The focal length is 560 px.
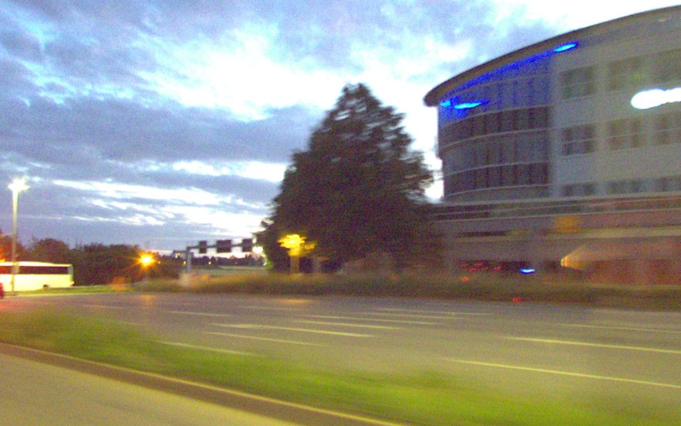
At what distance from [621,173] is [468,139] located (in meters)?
10.3

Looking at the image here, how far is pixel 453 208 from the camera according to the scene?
39931mm

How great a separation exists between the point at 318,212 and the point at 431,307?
1505cm

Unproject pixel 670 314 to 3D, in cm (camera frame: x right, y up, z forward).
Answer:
(928, -282, 1659)

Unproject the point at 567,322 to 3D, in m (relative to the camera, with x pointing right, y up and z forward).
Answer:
(5.57, -2.65, 14.19)

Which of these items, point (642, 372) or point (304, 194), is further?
point (304, 194)

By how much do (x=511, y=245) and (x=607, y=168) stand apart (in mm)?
7888

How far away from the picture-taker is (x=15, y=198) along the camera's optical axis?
56249 mm

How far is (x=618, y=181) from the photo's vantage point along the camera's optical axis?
39074 millimetres

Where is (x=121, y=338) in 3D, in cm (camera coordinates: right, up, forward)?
(-329, -182, 801)

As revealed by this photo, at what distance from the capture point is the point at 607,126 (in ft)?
123

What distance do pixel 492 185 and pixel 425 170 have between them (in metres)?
8.85

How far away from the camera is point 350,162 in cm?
3167

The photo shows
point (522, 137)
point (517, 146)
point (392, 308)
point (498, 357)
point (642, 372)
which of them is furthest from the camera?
point (517, 146)

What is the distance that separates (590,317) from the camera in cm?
1583

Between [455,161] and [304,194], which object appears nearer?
[304,194]

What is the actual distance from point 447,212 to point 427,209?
2716 mm

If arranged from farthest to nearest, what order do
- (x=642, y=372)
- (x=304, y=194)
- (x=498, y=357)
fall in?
(x=304, y=194)
(x=498, y=357)
(x=642, y=372)

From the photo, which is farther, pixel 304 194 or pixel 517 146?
pixel 517 146

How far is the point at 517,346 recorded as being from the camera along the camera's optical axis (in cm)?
1004

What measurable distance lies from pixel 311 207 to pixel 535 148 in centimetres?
1785

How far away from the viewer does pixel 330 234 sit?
105 feet

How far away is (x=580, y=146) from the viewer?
38.2 metres
